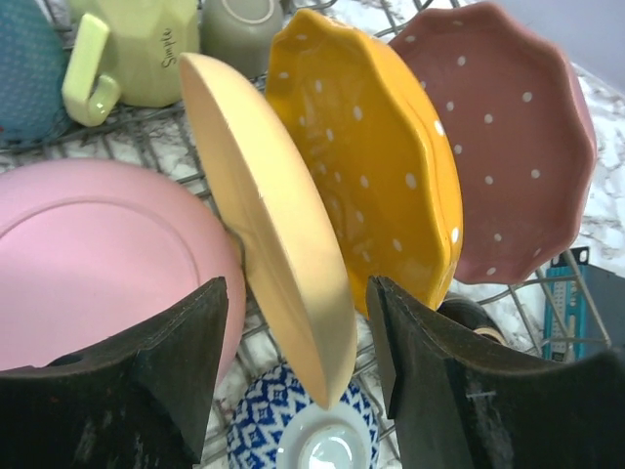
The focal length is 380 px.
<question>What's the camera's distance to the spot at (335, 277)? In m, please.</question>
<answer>0.14 metres.</answer>
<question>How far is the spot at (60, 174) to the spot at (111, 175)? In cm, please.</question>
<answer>3 centimetres.</answer>
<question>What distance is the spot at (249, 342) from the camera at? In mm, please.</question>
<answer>306 millimetres.</answer>
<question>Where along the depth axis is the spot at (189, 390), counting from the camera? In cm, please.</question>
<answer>11 centimetres.</answer>
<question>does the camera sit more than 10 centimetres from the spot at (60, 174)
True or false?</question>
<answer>True.</answer>
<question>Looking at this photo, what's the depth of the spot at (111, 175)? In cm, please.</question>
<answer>25 centimetres.</answer>
